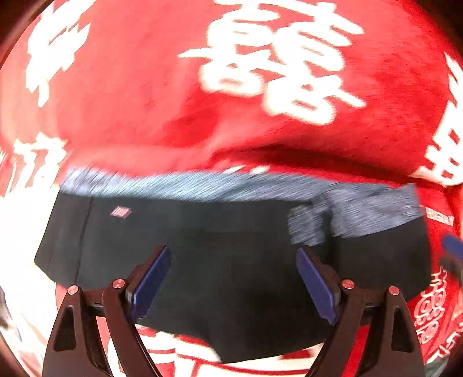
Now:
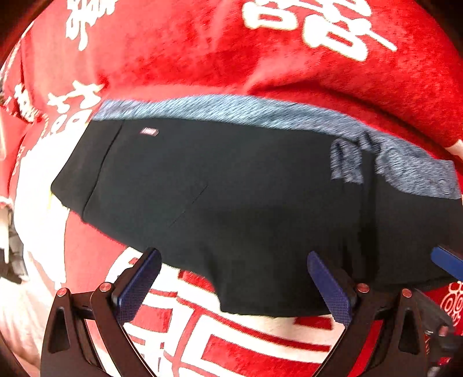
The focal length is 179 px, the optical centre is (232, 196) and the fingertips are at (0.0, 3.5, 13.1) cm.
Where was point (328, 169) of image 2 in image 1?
[288, 236]
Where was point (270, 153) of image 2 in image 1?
[236, 224]
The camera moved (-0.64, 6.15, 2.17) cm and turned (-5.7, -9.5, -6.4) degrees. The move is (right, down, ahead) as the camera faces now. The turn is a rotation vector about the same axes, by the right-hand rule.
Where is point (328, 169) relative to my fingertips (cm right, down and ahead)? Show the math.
In image 1: (288, 236)
Lens distortion: too large to triangulate
Depth by eye ≈ 15.9 cm
Right of the camera ≈ 9.6 cm
Down from the camera ≈ -2.7 cm
From the fingertips = (right, down, depth) − fingertips = (9.6, -2.7, 15.9) − (0.0, 3.5, 13.1) = (9.6, -6.2, 2.8) cm
Between the fingers? no
